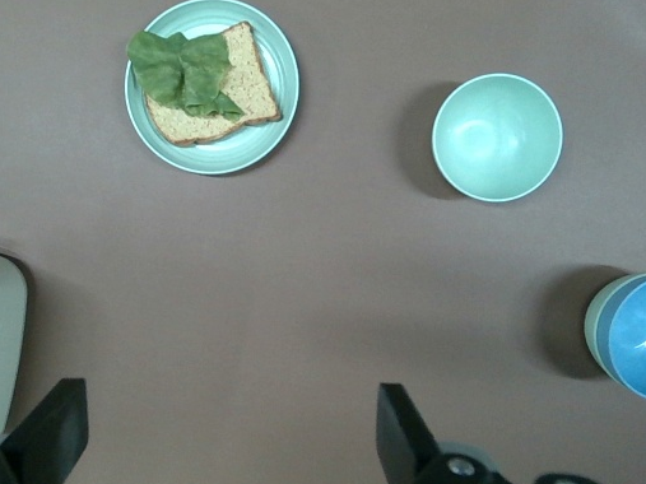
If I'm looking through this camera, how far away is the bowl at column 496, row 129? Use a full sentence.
Measured from the camera, the bowl at column 496, row 129 is 56.0 cm away.
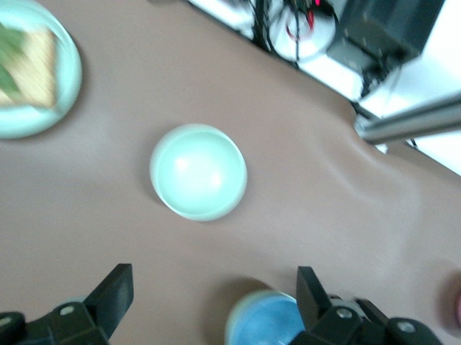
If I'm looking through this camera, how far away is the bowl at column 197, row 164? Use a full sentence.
Measured from the camera, the bowl at column 197, row 164 is 45.4 cm away.
